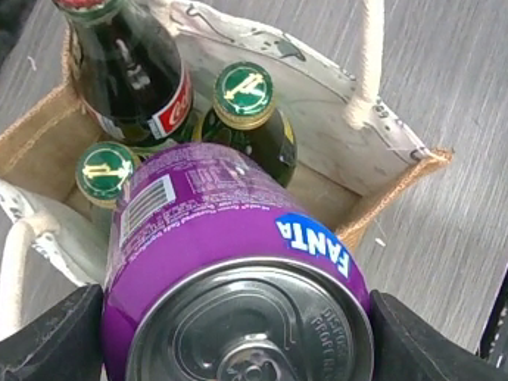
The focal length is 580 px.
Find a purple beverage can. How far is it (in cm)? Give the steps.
Position in the image: (237, 346)
Endpoints: (105, 300), (370, 327)
Apparent size = √((370 − 105)² + (327 − 300)²) = 266 px
Physical size ≈ 5.7 cm
Depth = focal length × physical size ÷ apparent size = 580 × 5.7 ÷ 266 = 12.4 cm
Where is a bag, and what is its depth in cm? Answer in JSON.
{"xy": [360, 153], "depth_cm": 33.8}
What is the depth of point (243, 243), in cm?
11.5
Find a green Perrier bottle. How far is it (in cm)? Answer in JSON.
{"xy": [245, 121], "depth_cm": 25.1}
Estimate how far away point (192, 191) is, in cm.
13.8
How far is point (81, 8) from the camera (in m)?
0.198
